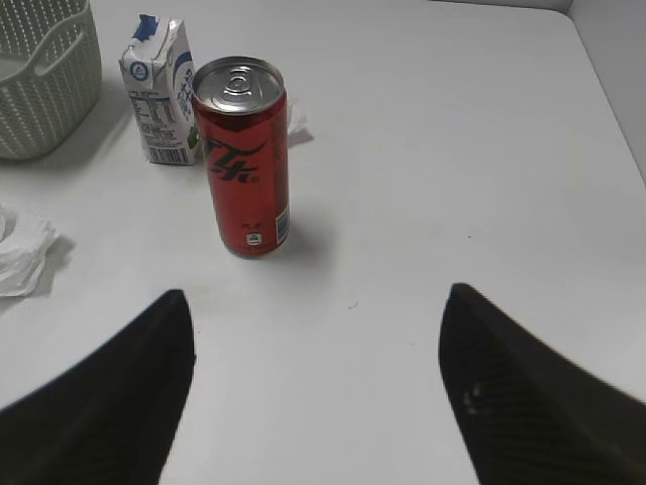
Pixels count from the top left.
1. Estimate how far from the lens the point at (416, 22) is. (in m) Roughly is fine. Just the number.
0.61
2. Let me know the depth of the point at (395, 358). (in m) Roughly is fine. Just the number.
0.34
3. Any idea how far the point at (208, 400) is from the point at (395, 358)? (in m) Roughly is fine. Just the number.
0.13
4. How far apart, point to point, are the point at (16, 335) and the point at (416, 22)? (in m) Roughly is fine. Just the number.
0.53
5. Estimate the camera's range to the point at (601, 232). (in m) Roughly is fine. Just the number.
0.42
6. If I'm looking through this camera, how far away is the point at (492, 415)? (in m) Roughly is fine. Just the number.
0.09
